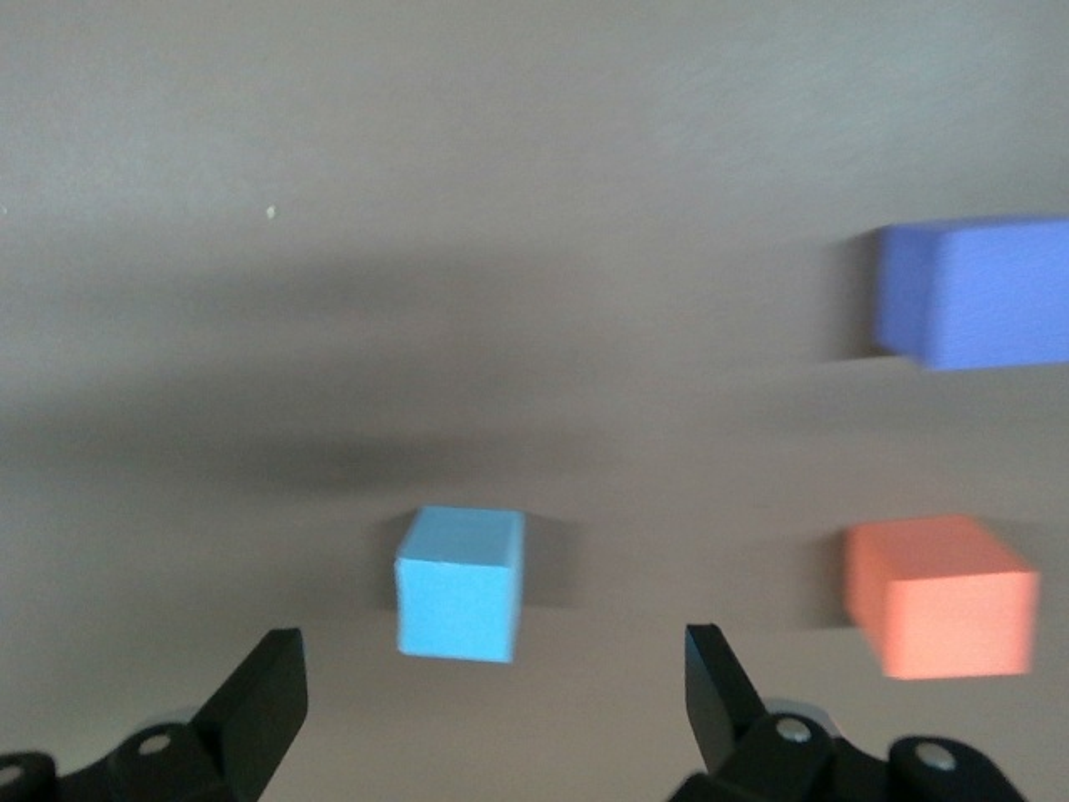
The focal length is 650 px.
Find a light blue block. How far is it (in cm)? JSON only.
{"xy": [460, 585], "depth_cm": 32.0}
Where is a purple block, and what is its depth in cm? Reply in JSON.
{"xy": [977, 294], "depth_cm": 26.9}
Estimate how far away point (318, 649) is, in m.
0.425
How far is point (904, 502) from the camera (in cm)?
36.3
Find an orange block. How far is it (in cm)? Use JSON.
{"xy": [934, 595], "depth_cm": 31.9}
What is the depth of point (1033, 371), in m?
0.335
